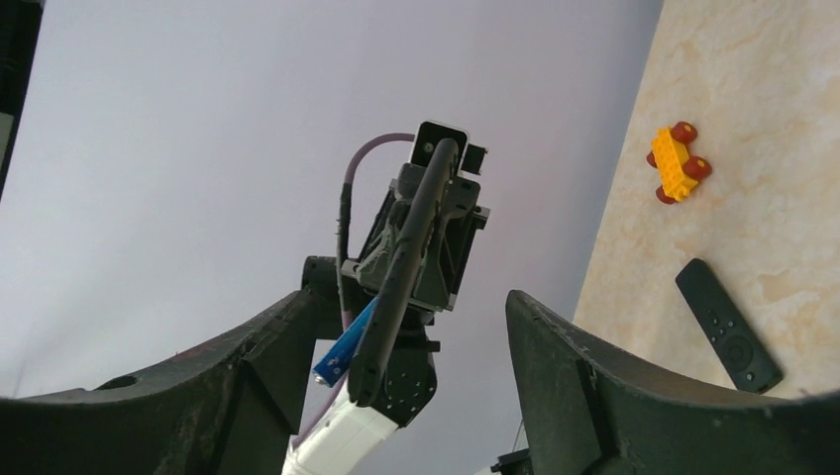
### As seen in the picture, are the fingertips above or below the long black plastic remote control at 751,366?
In the picture, the fingertips are above the long black plastic remote control at 751,366.

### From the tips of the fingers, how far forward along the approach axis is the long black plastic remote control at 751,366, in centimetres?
I'd say 7.3 centimetres.

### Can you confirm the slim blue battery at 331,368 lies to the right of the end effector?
No

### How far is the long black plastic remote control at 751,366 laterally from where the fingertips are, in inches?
It comes to 11.5 inches to the right.

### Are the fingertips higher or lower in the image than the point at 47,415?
The fingertips are higher in the image.

